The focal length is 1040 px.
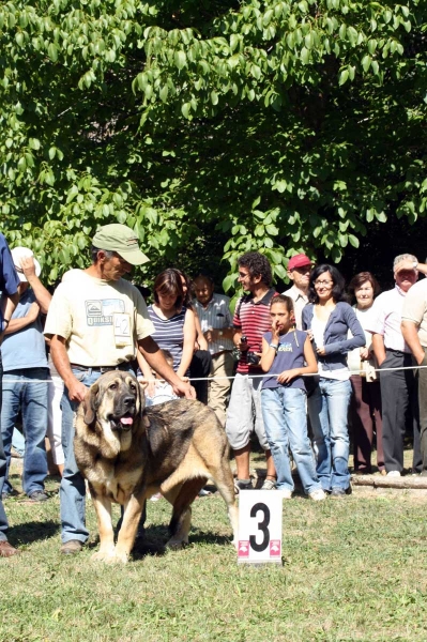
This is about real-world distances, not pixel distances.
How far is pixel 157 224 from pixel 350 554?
17.6 feet

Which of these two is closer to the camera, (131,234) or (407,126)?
(131,234)

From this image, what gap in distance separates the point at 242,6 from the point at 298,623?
747cm

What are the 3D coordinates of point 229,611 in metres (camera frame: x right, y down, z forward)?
(0.09, 1.54, 5.53)

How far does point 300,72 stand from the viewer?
10.7 meters

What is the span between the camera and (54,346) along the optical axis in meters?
7.00

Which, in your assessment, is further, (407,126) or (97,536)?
(407,126)

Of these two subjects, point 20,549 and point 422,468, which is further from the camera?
point 422,468

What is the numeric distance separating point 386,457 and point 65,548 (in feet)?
14.8

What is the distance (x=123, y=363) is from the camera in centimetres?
721

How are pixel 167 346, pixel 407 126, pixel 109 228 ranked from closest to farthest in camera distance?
1. pixel 109 228
2. pixel 167 346
3. pixel 407 126

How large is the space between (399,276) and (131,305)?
14.8ft

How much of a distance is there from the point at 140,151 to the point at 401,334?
389cm

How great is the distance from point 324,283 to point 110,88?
401cm

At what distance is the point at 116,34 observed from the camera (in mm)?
10812

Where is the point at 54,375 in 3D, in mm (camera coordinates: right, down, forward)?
(-1675, 568, 10945)

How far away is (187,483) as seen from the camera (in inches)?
300

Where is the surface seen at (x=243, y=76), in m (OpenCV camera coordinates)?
(0.30, -2.48, 10.58)

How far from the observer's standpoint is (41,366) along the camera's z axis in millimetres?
10016

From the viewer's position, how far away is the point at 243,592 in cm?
593

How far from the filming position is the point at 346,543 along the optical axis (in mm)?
7445

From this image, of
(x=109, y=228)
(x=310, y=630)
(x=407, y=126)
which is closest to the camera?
(x=310, y=630)

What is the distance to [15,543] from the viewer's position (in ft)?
25.4
